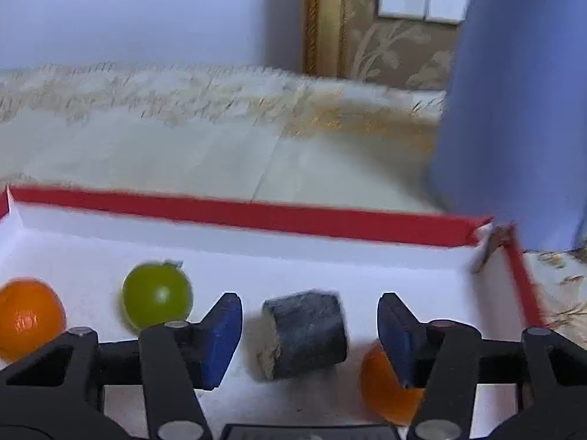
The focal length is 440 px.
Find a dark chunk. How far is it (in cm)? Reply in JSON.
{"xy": [305, 334], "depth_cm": 16.3}
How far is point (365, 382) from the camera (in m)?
0.162
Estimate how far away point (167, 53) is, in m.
0.838
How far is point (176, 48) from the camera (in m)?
0.834
